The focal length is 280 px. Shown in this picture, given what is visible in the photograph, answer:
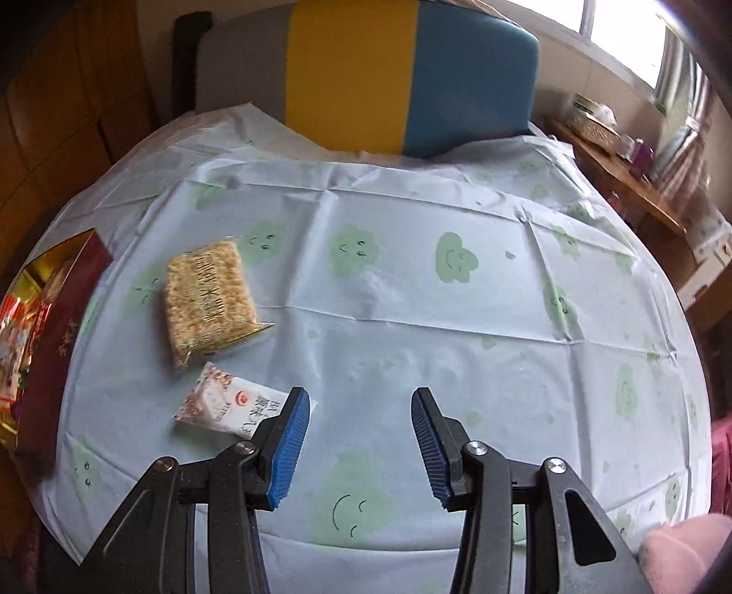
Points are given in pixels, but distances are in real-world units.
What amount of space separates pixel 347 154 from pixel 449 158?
0.290 metres

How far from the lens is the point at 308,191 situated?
11.74 inches

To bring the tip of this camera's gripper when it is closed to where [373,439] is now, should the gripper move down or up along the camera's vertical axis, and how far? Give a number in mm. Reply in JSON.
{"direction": "down", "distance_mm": 41}

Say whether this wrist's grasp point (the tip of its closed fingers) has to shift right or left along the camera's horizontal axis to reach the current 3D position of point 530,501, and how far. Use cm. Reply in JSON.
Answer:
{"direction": "right", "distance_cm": 4.8}

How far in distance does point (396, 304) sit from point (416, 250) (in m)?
0.068

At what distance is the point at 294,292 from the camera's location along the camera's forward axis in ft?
0.740

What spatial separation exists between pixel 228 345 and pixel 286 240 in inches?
4.68

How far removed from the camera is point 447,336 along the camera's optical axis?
210 mm

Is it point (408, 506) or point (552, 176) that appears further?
point (552, 176)

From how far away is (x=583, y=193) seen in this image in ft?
1.286

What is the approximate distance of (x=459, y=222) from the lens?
0.284 m

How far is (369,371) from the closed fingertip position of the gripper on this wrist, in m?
0.064

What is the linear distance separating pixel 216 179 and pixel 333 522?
1.293ft

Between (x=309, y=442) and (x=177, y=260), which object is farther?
(x=177, y=260)

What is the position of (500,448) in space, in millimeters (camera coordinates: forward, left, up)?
(163, -98, -91)

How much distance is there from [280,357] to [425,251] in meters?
0.163

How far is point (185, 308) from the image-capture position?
0.188 metres

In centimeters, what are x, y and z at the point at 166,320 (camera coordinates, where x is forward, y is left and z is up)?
(20.3, 16.9, -0.1)

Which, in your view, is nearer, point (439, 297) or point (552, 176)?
point (439, 297)

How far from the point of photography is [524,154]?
54.7 cm

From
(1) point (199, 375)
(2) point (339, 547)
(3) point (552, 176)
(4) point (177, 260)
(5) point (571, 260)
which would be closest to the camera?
(2) point (339, 547)

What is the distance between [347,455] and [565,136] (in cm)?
105.4

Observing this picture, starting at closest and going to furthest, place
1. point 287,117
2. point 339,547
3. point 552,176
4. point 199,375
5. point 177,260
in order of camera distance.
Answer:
point 339,547 → point 199,375 → point 177,260 → point 552,176 → point 287,117

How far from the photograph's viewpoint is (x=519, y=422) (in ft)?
0.568

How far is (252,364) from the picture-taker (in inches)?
7.50

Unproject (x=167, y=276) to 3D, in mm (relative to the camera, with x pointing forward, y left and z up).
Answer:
(203, 170, 37)

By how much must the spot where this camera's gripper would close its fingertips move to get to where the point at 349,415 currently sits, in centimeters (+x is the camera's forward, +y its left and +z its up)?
(4.7, 0.8, -2.7)
